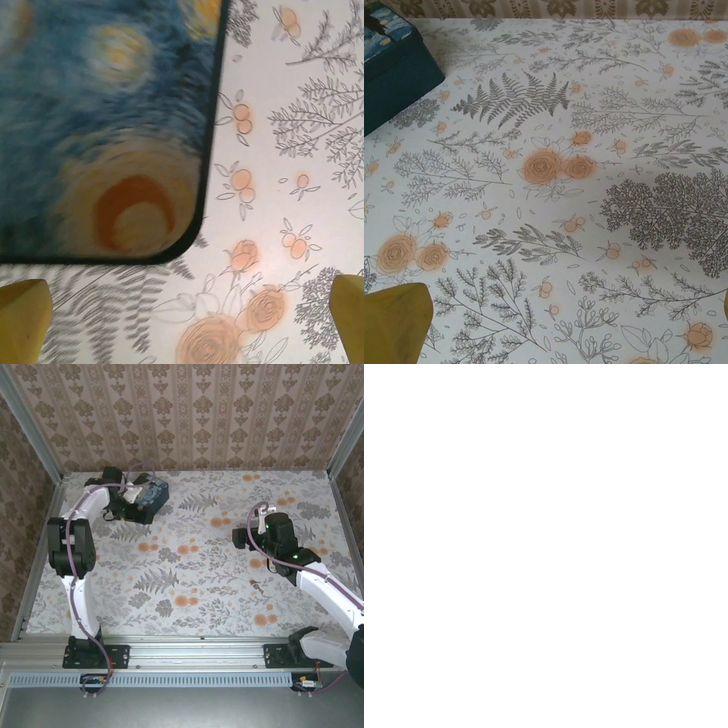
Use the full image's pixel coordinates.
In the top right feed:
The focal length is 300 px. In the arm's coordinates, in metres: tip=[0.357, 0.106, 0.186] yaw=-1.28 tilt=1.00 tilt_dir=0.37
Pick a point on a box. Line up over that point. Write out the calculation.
Box: at (375, 72)
Where the gripper would land: (605, 336)
Error right in the image ~ -0.252 m
Error up in the image ~ 0.282 m
Image right, in the arm's axes = (cos(yaw), sin(yaw)) = (cos(-1.28), sin(-1.28)) = (0.287, -0.958)
Image up, in the arm's axes = (-sin(yaw), cos(yaw)) = (0.958, 0.287)
Move = error right * image right + error up * image up = -0.252 * (0.287, -0.958) + 0.282 * (0.958, 0.287) = (0.198, 0.322) m
Goal = tip + move = (0.357, 0.106) + (0.198, 0.322) = (0.555, 0.428) m
Length of the move = sqrt(0.198**2 + 0.322**2) = 0.378 m
Lined up before moving (within 0.02 m)? 0.378 >= 0.02, so no
